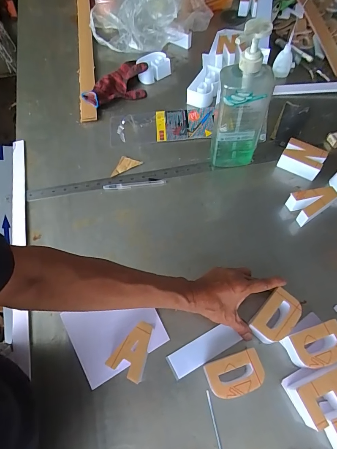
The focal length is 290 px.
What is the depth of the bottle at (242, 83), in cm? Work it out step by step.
Opposite edges: (255, 18), (237, 166)
Physical span ≈ 27.8 cm
Span in the image = √((255 - 237)² + (166 - 18)²) = 149 px
Depth = focal length · physical span / span in the image = 290 · 27.8 / 149 = 54.1 cm
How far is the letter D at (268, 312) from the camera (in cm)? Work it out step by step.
Opposite edges: (293, 296), (259, 340)
Physical span ≈ 9.2 cm
Span in the image = √((293 - 259)² + (340 - 296)²) = 56 px
Depth = focal length · physical span / span in the image = 290 · 9.2 / 56 = 47.6 cm
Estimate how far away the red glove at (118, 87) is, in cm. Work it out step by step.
Opposite edges: (82, 98), (146, 63)
Physical span ≈ 19.1 cm
Span in the image = √((146 - 82)² + (98 - 63)²) = 73 px
Depth = focal length · physical span / span in the image = 290 · 19.1 / 73 = 75.9 cm
